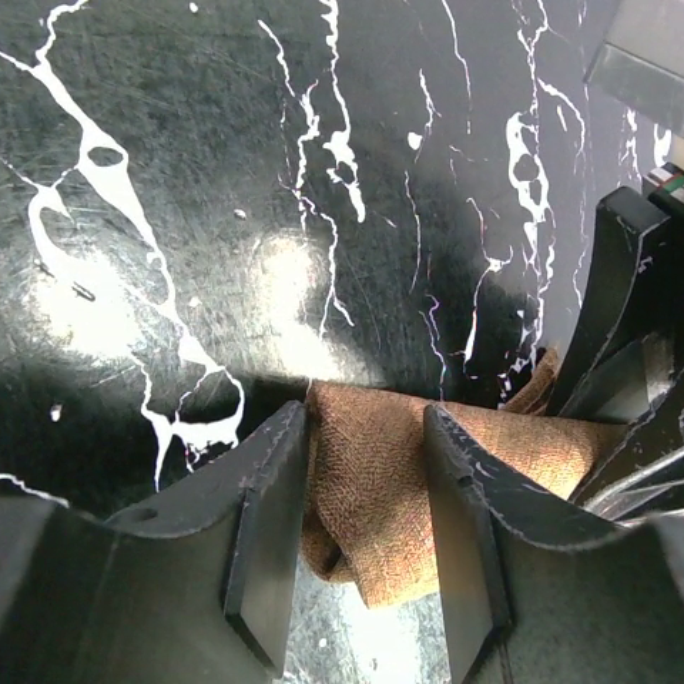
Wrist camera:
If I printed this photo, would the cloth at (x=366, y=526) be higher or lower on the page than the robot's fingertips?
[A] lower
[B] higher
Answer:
[A] lower
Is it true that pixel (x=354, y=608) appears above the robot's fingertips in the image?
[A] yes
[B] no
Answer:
[B] no
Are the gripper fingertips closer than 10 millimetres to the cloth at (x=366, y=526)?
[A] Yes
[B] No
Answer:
[B] No
